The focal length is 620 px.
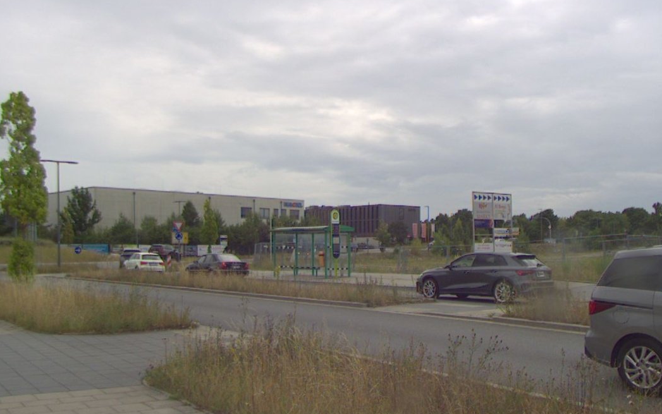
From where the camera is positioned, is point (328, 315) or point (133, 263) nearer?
point (328, 315)

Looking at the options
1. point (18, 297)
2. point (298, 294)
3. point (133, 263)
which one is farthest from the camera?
point (133, 263)

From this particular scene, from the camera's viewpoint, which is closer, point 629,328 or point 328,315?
point 629,328

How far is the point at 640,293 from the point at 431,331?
4.80 meters

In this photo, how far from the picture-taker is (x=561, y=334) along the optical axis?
7464 millimetres

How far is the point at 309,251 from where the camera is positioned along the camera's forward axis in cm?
3354

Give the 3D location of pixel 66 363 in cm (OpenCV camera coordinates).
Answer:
(-358, 204, 834)

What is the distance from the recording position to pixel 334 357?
8083 mm

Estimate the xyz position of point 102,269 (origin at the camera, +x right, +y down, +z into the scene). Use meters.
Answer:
(-11.98, 3.19, 32.71)

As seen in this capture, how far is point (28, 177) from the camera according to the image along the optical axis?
18.4 meters

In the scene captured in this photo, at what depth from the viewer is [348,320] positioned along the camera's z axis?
12.8 metres

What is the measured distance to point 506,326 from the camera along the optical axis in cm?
1128

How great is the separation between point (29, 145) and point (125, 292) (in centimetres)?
780

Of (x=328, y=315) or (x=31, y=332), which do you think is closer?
(x=31, y=332)

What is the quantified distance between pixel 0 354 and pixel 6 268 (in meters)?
10.7

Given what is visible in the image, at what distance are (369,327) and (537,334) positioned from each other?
3.04 meters

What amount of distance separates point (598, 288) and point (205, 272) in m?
18.6

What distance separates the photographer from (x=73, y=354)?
9.09 m

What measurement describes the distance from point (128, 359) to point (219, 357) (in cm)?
177

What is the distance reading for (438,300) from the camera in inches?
624

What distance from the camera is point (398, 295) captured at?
16698 mm

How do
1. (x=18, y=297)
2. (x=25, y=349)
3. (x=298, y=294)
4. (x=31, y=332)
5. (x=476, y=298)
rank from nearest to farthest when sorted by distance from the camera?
(x=25, y=349), (x=31, y=332), (x=18, y=297), (x=476, y=298), (x=298, y=294)

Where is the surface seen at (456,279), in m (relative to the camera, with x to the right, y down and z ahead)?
(3.76, 2.08, 18.49)
